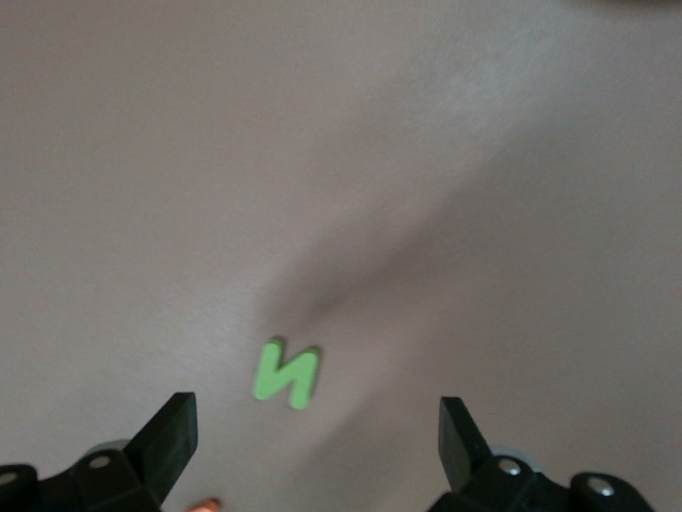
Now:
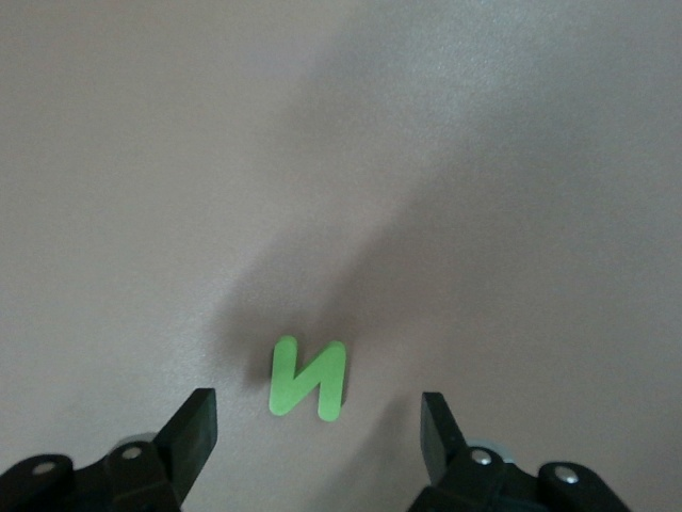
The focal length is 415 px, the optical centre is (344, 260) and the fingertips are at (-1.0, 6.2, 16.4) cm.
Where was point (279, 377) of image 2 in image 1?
[263, 370]
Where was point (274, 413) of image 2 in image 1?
[255, 397]
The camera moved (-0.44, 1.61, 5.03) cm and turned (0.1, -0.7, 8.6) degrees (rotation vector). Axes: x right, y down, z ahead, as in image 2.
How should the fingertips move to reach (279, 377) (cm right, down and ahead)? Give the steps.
Same point in image 1: (263, 370)
Lens distortion: small
Corrected for the turn = (263, 370) rotated by (-0.1, 0.7, -8.6) degrees = (286, 381)
Parallax in x = 286 - 279 = 7 px, too small to triangulate
Depth by eye ~ 17.1 cm
Right of the camera = (x - centre x) * depth / focal length = (279 - 344) * 17.1 / 415 = -2.7 cm
Down from the camera = (y - centre y) * depth / focal length = (377 - 260) * 17.1 / 415 = 4.8 cm
From the fingertips = (right, down, depth) - fingertips = (-2.7, 4.8, 17.1) - (-1.0, 6.2, 16.4) = (-1.7, -1.4, 0.7) cm
Would the fingertips close on that exact spot? maybe
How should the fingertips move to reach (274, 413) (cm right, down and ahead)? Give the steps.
Same point in image 1: (255, 397)
Lens distortion: small
Corrected for the turn = (255, 397) rotated by (-0.1, 0.7, -8.6) degrees = (282, 409)
Parallax in x = 282 - 274 = 8 px, too small to triangulate
Depth by eye ~ 17.3 cm
Right of the camera = (x - centre x) * depth / focal length = (274 - 344) * 17.3 / 415 = -2.9 cm
Down from the camera = (y - centre y) * depth / focal length = (413 - 260) * 17.3 / 415 = 6.4 cm
From the fingertips = (right, down, depth) - fingertips = (-2.9, 6.4, 17.3) - (-1.0, 6.2, 16.4) = (-1.9, 0.2, 0.9) cm
Would the fingertips close on that exact spot? maybe
